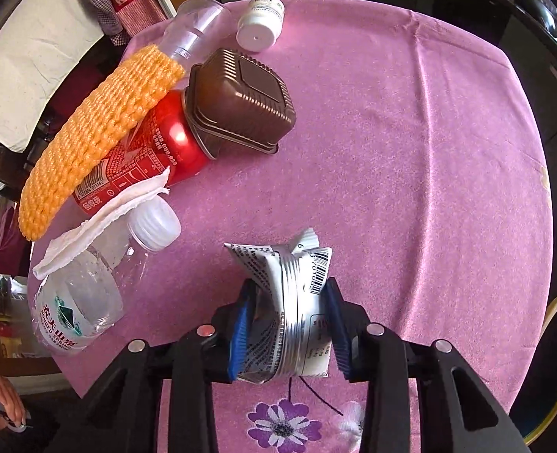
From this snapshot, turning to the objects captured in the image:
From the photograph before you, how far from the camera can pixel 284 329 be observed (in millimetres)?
92

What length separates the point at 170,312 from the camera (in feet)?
0.458

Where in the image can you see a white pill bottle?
[260,21]

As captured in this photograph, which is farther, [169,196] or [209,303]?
[169,196]

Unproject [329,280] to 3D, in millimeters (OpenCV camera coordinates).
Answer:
(24, 26, 108)

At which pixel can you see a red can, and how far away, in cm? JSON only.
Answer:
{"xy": [148, 147], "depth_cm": 11.0}

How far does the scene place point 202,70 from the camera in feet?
0.364

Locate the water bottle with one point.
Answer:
(80, 302)

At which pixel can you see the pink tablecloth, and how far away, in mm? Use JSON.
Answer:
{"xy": [402, 169], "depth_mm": 136}

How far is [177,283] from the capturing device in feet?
0.472

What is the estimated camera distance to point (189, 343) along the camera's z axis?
6.8 centimetres

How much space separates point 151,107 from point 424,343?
0.669 feet

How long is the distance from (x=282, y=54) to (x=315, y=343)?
244mm

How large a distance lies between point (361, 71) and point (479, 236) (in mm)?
165

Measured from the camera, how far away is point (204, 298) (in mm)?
138

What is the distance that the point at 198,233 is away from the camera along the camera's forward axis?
0.150 meters

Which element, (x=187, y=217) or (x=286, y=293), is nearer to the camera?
(x=286, y=293)

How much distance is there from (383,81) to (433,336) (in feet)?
0.652

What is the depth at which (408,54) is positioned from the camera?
0.164 m

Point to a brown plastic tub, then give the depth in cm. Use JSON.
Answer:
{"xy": [239, 97], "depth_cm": 10.4}

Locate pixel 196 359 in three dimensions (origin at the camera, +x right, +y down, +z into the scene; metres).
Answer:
(-0.026, 0.041, 0.062)

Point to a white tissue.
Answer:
(110, 215)

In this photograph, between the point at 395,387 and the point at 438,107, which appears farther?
the point at 438,107
